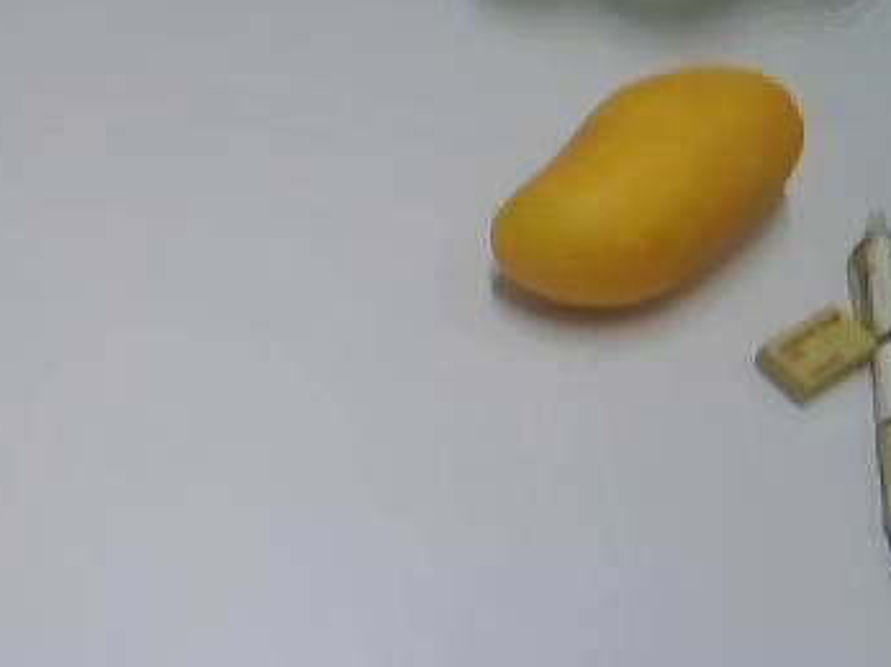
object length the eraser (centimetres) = 3.5
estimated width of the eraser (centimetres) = 2.2
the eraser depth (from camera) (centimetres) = 40.9
